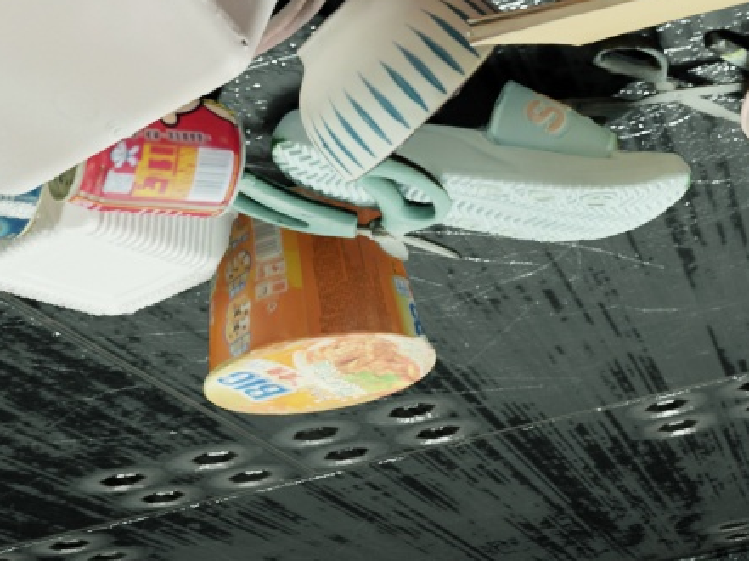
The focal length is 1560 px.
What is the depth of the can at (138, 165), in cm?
85.2
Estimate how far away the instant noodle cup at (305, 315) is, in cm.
102.6
